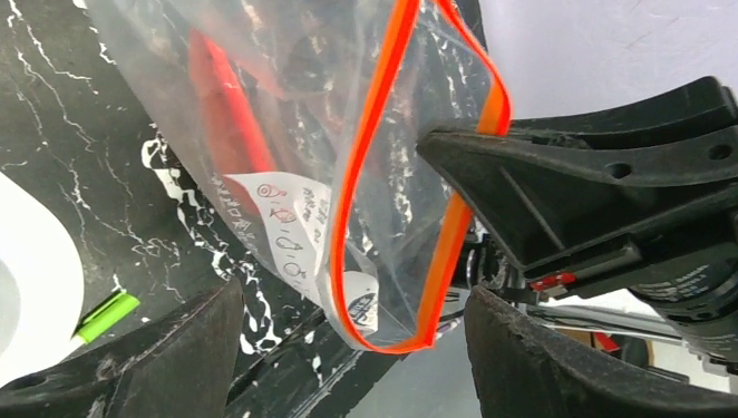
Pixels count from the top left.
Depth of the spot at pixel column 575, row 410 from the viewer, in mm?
Maybe 69 mm.

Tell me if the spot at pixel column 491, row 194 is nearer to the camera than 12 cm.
no

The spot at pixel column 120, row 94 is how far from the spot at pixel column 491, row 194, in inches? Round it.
It's about 10 in.

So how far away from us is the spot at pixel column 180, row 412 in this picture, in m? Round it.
About 0.09 m from the camera.

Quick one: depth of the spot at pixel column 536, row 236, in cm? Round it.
Close to 23 cm.

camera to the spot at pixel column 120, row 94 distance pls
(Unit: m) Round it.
Somewhere near 0.33 m.

